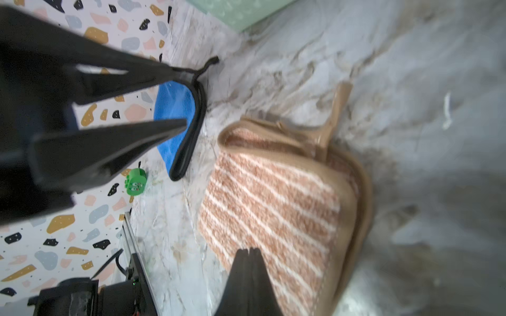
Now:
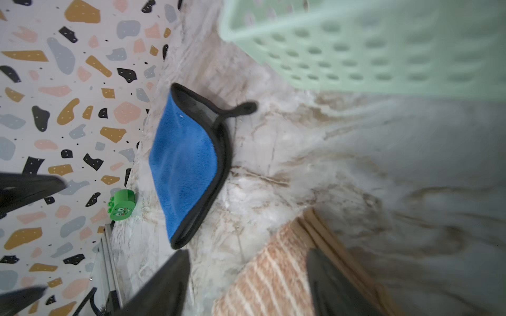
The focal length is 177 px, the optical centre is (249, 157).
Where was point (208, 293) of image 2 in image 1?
[197, 199]
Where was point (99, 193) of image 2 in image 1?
[118, 184]
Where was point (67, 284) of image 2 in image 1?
[97, 267]
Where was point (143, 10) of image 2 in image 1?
[140, 28]
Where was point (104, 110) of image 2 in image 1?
[117, 112]
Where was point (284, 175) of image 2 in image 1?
[235, 91]
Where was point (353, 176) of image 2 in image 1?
[268, 66]
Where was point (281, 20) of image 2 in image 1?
out of view
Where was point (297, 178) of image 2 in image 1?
[242, 88]
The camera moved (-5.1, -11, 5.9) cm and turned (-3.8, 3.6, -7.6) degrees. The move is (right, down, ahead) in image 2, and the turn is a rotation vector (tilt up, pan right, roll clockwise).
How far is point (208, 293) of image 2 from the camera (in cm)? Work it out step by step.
Same point in image 1: (197, 199)
Lens distortion: small, but non-square pixels can throw off triangulation
Depth ≈ 19.3 cm
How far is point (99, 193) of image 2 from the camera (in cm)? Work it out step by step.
Same point in image 1: (118, 184)
Lens distortion: small
Corrected for the turn = (118, 184) rotated by (3.8, -3.6, 7.6) degrees = (99, 154)
Shift in y = 154 - 193 = -39 px
Pixels from centre = 154 - 157 = -3 px
Depth = (focal length * move down - pixels from centre * move ahead) / shift = (177 * (-11) - (-3) * 5.9) / (-39) = (-1947 - (-17.7)) / (-39) = -1929.3 / (-39) = 49.5 cm
